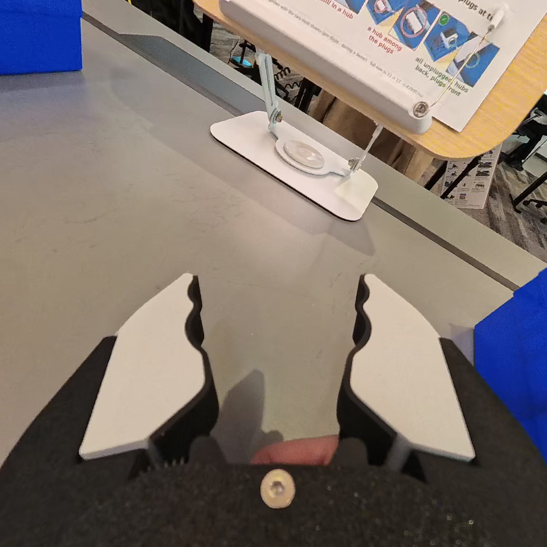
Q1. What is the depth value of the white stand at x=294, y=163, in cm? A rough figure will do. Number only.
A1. 39

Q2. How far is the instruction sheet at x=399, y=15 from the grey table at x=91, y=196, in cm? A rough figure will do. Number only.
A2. 29

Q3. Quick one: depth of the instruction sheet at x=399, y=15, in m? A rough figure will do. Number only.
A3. 0.25

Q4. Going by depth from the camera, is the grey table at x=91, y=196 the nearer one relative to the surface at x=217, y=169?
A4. Yep

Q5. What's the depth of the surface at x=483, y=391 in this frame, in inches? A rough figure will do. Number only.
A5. 3

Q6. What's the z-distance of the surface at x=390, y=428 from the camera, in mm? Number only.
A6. 59

